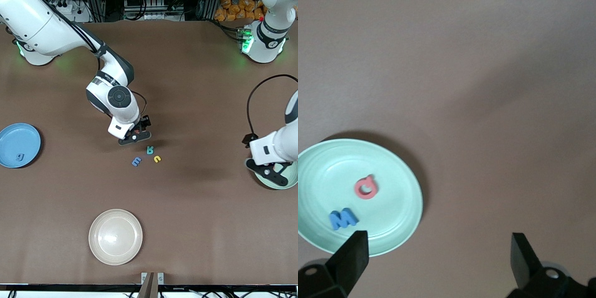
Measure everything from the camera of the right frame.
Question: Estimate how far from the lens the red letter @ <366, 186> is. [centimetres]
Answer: About 36.2 cm.

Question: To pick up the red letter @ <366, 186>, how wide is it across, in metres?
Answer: About 0.033 m.

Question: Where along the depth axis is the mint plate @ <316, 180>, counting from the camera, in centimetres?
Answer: About 35.8 cm.

